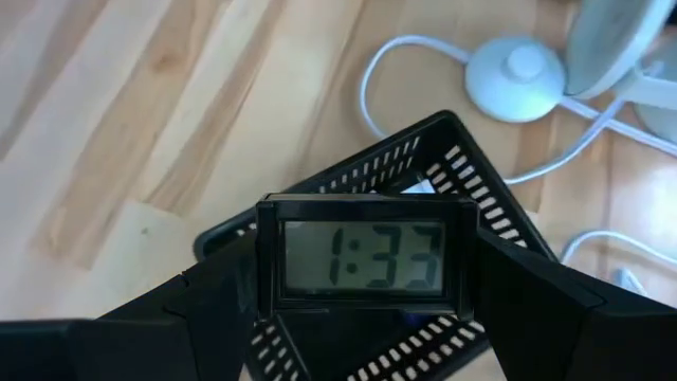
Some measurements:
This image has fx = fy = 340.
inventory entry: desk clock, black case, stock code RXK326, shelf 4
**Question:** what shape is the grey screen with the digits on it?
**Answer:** a rectangle

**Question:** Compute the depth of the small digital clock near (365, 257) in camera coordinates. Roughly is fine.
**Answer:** approximately 9 centimeters

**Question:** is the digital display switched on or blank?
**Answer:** it's on and showing digits.

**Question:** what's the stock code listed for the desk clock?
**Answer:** RXK326

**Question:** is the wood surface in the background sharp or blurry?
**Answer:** it looks soft and a bit blurry.

